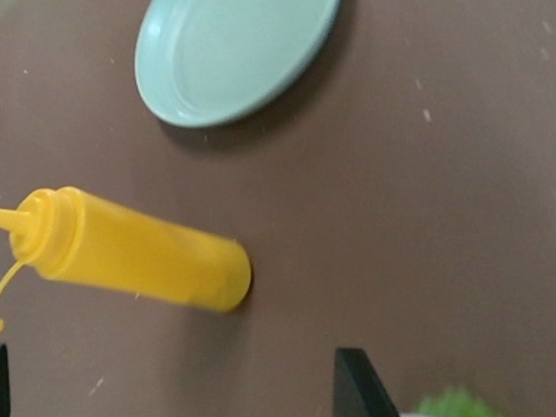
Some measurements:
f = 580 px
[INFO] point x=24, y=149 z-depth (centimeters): 58.9
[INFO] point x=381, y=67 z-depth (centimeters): 37.1
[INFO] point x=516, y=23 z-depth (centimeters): 33.0
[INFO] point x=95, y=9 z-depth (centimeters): 60.0
